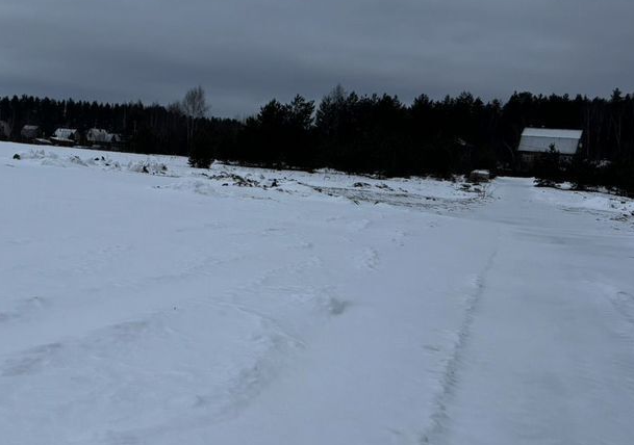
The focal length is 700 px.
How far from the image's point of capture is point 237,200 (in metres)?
18.0

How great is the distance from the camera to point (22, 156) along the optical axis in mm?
25795

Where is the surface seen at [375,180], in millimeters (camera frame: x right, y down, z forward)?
(3053, -2289, 39527)

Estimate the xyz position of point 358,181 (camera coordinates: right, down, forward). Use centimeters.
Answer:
(197, -203, 3580)

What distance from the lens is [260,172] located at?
110 feet

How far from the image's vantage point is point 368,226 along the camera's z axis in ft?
47.8

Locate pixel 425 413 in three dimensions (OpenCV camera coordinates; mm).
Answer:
(566, 1024, 3921)

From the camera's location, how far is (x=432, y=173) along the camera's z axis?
163 feet

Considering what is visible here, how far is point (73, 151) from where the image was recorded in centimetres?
3839

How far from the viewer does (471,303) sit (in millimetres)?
7290

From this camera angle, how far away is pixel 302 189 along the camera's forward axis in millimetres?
24534

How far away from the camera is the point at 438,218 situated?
19.5 metres
